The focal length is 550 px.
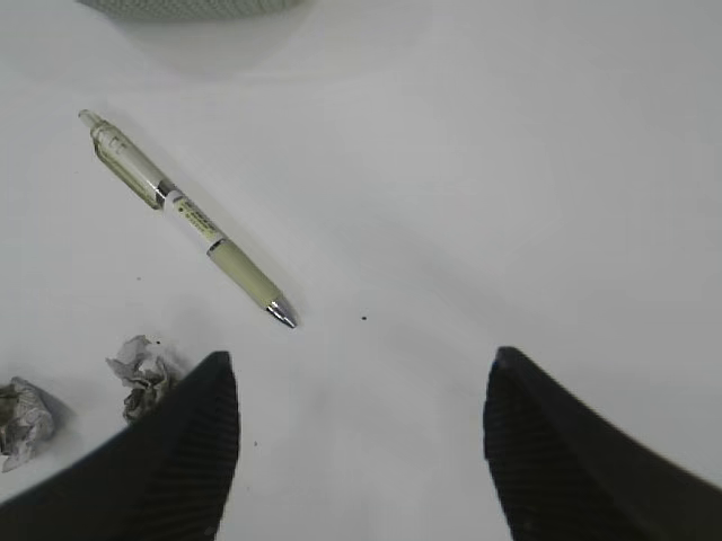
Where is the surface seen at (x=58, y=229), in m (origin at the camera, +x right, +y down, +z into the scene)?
(-0.151, -0.010, 0.276)

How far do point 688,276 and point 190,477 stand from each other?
10.08 inches

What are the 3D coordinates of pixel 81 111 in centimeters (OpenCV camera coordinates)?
(-14.1, -6.9, 27.9)

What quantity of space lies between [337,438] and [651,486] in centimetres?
21.2

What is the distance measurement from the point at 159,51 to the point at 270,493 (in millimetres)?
224

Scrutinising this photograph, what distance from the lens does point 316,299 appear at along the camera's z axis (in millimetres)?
271

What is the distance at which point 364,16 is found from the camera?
0.28 meters

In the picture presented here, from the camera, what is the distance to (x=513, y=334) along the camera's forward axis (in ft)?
0.88

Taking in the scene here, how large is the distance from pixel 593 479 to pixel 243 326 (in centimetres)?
21.9

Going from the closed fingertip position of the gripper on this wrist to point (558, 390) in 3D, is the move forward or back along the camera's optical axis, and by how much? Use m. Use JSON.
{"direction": "back", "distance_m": 0.024}

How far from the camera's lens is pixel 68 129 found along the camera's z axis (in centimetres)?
27.9

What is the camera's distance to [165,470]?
80mm

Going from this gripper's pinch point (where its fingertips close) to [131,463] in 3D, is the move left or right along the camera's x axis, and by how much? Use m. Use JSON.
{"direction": "left", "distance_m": 0.031}

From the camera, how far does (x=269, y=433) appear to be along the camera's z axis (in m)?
0.27

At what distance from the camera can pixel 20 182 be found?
278 mm

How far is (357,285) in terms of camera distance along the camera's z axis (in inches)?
10.68

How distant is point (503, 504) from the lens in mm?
109

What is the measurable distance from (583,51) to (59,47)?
26.2 cm

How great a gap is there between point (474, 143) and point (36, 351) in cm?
23.7

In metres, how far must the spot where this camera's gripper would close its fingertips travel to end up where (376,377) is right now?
0.15

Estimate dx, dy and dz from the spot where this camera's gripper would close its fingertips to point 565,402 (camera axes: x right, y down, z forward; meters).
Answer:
(0.035, 0.000, -0.028)

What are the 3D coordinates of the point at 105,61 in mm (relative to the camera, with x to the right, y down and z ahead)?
(-130, -95, 280)
